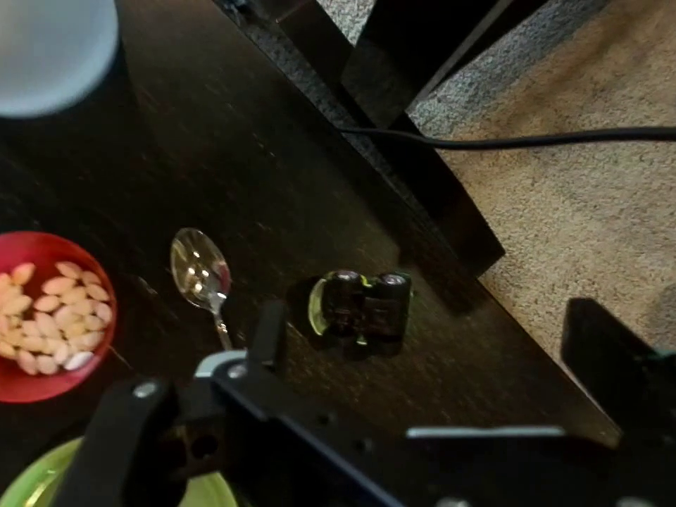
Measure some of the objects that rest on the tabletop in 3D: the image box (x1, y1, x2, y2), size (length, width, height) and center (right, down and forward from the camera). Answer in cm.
- silver spoon: [170, 228, 233, 350]; [9.9, 4.1, 2.3]; [-10.6, 2.8, 42.1] cm

